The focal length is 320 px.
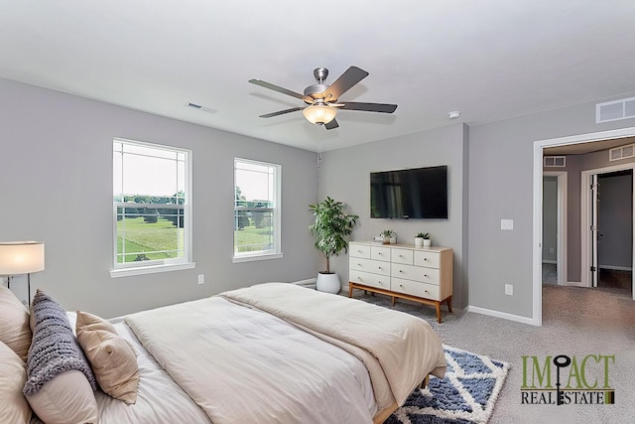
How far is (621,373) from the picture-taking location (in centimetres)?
258

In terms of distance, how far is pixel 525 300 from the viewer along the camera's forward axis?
387cm

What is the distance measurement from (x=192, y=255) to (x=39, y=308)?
2644 millimetres

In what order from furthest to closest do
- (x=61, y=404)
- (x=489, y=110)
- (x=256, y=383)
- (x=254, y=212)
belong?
1. (x=254, y=212)
2. (x=489, y=110)
3. (x=256, y=383)
4. (x=61, y=404)

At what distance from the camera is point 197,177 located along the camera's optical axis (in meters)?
4.29

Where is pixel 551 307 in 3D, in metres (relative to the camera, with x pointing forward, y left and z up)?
(4.34, -3.16, -1.29)

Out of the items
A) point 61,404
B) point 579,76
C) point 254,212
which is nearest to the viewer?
point 61,404

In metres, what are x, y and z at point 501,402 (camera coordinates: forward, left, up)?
(2.22, -1.27, -1.31)

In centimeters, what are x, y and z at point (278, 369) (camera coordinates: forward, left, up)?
(150, 18, -73)

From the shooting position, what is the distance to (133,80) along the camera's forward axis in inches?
115

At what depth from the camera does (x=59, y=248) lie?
3.22 metres

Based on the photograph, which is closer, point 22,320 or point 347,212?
point 22,320

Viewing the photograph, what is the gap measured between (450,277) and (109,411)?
12.7 feet

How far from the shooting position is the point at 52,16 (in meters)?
1.99

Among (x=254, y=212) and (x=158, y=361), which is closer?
(x=158, y=361)

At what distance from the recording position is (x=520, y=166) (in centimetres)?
392

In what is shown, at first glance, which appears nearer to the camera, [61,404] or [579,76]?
[61,404]

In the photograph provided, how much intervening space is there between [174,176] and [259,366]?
3.30m

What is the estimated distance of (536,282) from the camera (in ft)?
12.4

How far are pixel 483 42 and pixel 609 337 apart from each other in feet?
10.7

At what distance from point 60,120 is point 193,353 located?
3.00 m

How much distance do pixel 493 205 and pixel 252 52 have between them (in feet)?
11.3

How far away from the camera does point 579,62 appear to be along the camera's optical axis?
255 cm
